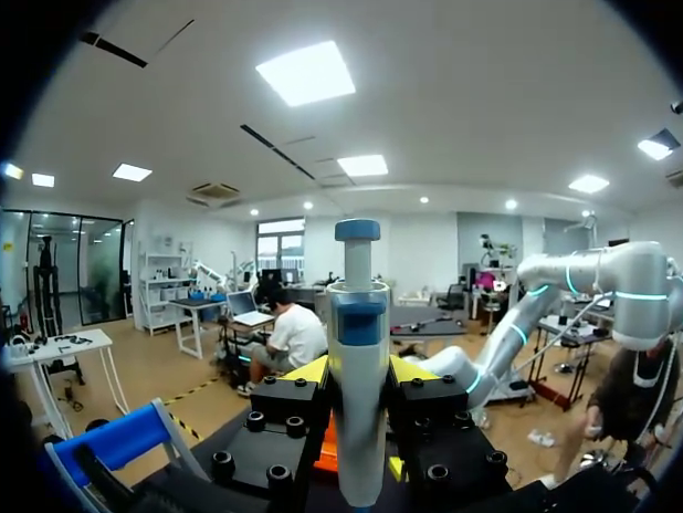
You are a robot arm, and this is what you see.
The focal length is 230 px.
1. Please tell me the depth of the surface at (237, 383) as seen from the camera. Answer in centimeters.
The camera is 200 centimeters from the surface at (237, 383).
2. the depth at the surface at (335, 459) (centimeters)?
Its depth is about 38 centimeters.
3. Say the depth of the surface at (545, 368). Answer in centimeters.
186 centimeters, roughly.
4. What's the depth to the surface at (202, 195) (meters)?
The depth is 3.83 meters.
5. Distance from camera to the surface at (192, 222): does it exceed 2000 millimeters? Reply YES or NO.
YES.
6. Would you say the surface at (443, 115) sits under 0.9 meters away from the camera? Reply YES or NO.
NO.
